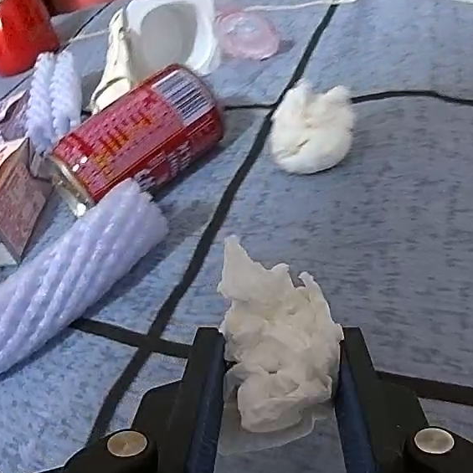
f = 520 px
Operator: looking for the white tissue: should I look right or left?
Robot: right
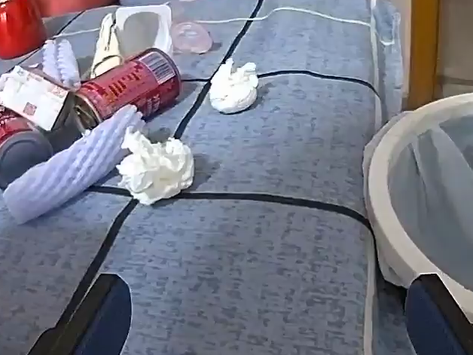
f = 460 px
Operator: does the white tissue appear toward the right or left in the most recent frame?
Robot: left
